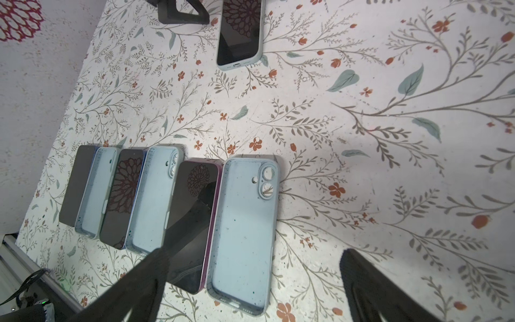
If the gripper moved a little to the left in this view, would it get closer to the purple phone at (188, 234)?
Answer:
yes
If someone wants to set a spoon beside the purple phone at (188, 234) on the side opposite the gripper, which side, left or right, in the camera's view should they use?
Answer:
left
